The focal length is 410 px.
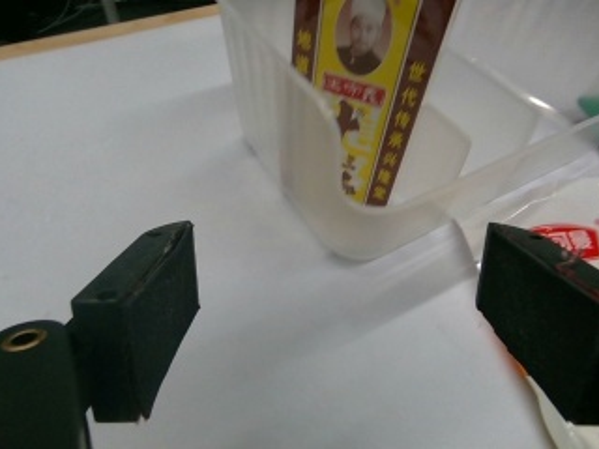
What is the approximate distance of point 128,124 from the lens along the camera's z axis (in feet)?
0.87

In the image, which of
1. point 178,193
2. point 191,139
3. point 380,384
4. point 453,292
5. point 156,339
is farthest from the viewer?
point 191,139

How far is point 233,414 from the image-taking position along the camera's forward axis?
16.3 cm

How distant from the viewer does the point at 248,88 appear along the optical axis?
0.686 feet

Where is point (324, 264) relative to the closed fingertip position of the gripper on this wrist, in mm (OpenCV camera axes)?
(3, 13, 95)

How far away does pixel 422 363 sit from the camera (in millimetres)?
180

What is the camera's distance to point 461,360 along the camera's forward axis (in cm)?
18.1

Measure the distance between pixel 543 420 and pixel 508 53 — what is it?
0.26m

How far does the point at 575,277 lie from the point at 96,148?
0.26m

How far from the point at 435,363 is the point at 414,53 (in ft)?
0.43

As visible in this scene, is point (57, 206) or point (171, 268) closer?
point (171, 268)

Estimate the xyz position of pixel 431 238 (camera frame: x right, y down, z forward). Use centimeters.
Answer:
(7.2, 0.8, 22.2)

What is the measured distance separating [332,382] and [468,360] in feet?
0.21

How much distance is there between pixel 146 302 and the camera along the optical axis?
7.3 cm

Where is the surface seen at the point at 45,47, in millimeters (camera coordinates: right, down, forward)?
(-211, -147, 336)

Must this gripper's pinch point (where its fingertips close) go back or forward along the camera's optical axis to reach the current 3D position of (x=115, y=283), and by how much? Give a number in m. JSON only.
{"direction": "back", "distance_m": 0.043}

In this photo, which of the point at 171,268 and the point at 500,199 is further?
the point at 500,199

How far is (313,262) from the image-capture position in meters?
0.21

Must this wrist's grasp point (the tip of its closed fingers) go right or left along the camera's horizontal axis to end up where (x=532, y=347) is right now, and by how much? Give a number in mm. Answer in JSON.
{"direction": "right", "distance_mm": 38}

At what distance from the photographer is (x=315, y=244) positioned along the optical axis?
215mm

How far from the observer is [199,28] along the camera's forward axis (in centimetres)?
35.4

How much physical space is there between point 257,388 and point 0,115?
248 mm

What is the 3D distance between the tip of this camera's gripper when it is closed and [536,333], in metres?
0.05

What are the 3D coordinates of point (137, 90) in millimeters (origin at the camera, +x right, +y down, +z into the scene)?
(-116, -96, 291)

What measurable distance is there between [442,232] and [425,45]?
0.11 m

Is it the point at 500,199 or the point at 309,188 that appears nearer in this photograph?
the point at 309,188

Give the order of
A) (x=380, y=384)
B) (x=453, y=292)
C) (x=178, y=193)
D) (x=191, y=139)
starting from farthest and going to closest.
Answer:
1. (x=191, y=139)
2. (x=178, y=193)
3. (x=453, y=292)
4. (x=380, y=384)
